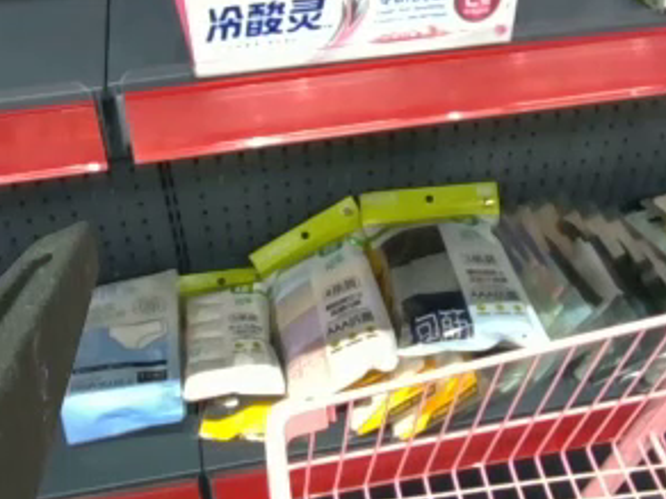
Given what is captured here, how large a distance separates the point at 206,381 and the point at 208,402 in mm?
25

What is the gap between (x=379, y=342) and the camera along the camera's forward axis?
72.5cm

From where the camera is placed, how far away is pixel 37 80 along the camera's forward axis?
1.400 ft

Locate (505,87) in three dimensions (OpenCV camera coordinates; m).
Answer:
(0.104, -0.097, 0.460)

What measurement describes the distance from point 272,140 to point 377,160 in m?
0.43

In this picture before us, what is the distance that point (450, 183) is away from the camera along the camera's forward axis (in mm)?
900

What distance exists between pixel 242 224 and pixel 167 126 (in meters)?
0.45

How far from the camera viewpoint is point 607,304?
822mm

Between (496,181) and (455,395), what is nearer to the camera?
(455,395)

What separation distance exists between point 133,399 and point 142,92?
39.7 centimetres

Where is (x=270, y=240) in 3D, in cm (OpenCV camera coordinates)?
(-7.2, -1.0, 89.0)

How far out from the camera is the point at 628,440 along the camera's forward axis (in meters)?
0.68

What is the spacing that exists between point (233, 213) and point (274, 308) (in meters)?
0.12

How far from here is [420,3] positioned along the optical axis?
42.5 cm

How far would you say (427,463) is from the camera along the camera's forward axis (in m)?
0.76

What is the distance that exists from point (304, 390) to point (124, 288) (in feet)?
0.79

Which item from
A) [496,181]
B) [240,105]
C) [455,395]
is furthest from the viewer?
[496,181]

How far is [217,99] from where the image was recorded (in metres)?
0.43

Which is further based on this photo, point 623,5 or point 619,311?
point 619,311

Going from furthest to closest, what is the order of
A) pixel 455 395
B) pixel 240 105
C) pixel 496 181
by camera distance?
pixel 496 181 > pixel 455 395 > pixel 240 105

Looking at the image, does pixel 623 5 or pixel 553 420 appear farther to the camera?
pixel 553 420

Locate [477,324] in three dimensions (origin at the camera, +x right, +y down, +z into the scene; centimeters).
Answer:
(13.7, 7.1, 71.3)

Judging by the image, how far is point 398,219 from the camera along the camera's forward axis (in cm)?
85.1
